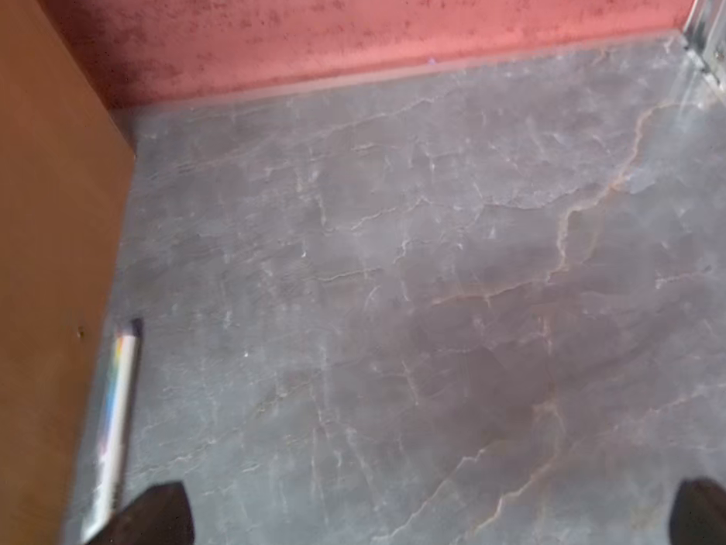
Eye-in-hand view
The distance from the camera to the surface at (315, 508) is 24.4cm.
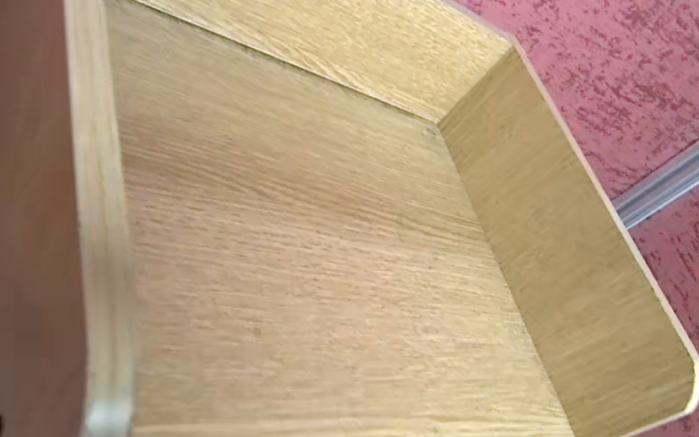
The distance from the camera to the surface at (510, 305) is 38.7cm.
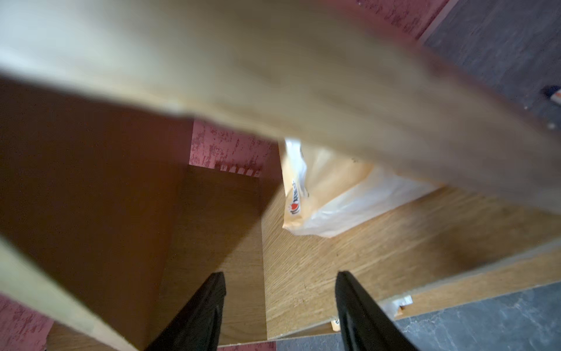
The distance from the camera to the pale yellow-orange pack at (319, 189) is 11.7cm.
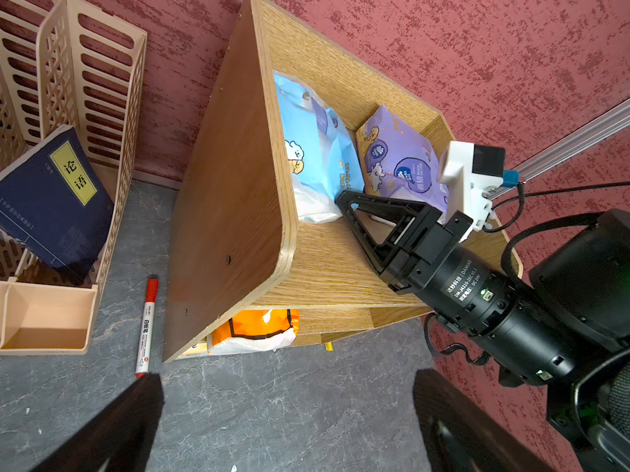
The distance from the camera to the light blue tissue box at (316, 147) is 25.1cm.
